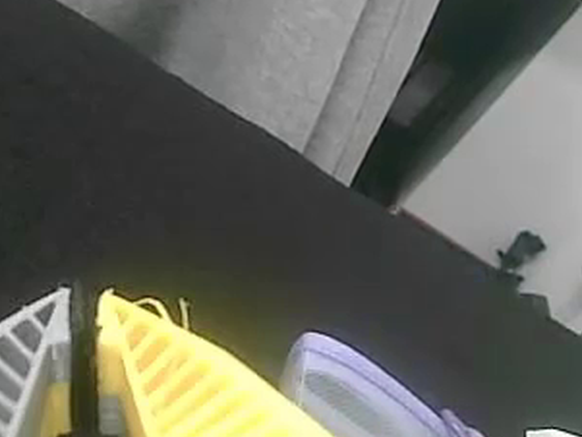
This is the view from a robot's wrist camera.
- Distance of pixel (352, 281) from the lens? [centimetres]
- About 42.6 centimetres from the camera.
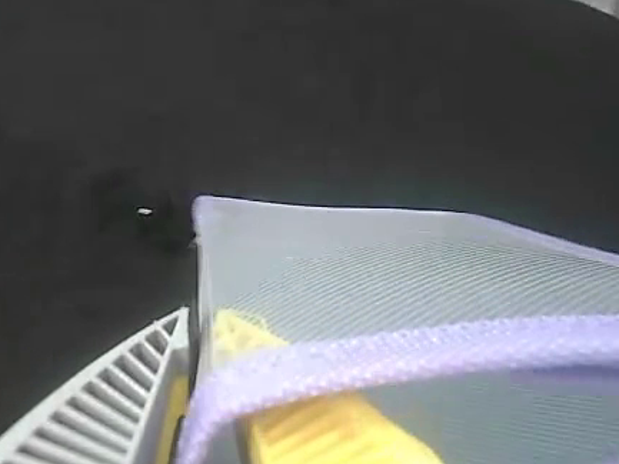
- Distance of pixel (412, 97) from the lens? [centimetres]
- About 31.4 centimetres from the camera.
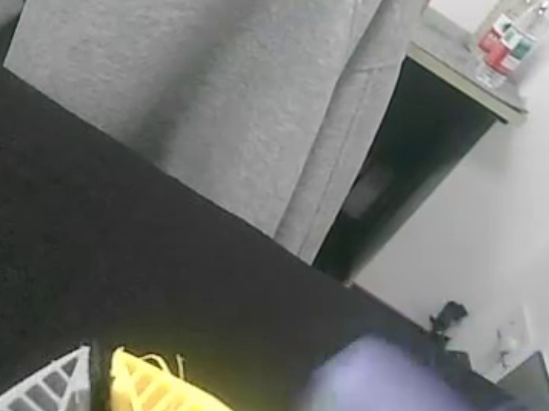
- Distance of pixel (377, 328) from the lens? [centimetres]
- About 46.7 centimetres from the camera.
